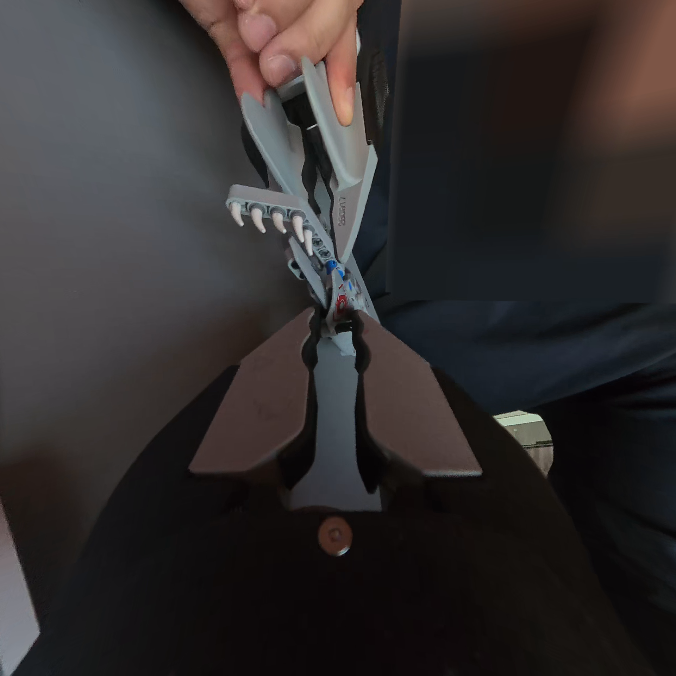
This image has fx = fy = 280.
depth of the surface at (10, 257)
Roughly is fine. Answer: 9 cm
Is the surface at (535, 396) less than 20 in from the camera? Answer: Yes
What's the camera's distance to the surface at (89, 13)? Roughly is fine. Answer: 15 cm
